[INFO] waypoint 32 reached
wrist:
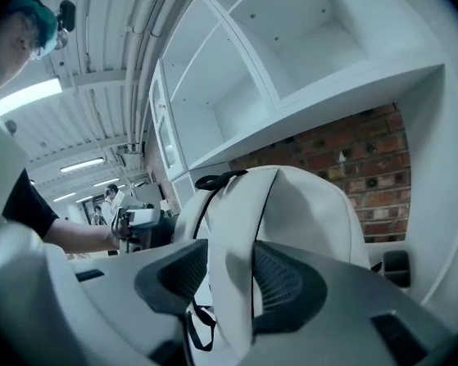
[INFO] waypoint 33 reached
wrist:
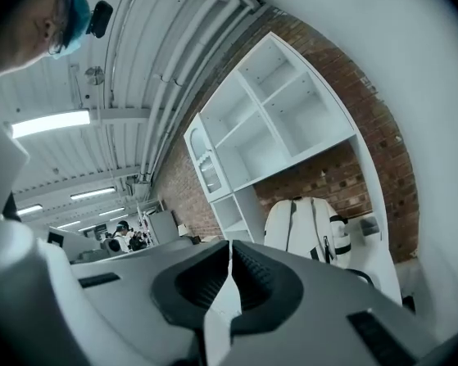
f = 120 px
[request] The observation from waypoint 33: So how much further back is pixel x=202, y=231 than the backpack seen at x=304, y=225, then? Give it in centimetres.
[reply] 143.5 centimetres
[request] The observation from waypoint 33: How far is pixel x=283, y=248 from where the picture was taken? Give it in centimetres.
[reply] 45.8 centimetres
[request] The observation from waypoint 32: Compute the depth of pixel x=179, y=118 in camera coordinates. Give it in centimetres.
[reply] 48.8 centimetres
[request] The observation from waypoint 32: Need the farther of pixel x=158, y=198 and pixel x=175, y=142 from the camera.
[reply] pixel x=158, y=198
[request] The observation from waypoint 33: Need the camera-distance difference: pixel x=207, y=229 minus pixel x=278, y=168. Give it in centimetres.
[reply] 122.8 centimetres
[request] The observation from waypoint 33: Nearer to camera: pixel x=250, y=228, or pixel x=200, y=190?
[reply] pixel x=250, y=228
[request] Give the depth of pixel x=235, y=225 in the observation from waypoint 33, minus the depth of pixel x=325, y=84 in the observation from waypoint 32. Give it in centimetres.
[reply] 83.9 centimetres
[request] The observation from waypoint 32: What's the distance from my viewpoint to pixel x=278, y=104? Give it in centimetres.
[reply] 17.3 centimetres
